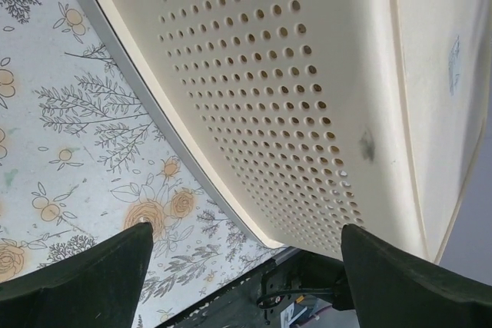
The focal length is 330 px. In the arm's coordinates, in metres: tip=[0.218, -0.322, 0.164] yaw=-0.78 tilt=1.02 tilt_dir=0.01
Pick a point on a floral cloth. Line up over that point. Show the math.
Floral cloth: pixel (54, 168)
Spot straight below the gripper: (93, 181)
Gap right in the picture ≈ -0.025 m
Gap up in the picture ≈ 0.014 m
Picture right, in the arm's axes = (cos(yaw), sin(yaw)) = (cos(-0.78), sin(-0.78)) = (0.711, -0.703)
Picture up, in the arm's axes = (-sin(yaw), cos(yaw)) = (0.703, 0.711)
Move = gap right · picture right + gap up · picture up = -0.025 · (0.711, -0.703) + 0.014 · (0.703, 0.711) = (-0.008, 0.028) m
Target = tip + move = (0.218, -0.322) + (-0.008, 0.028) = (0.210, -0.294) m
Distance to move = √((-0.008)² + 0.028²) = 0.029 m
Lined up to begin with (within 0.02 m)? 0.029 ≥ 0.02, so no
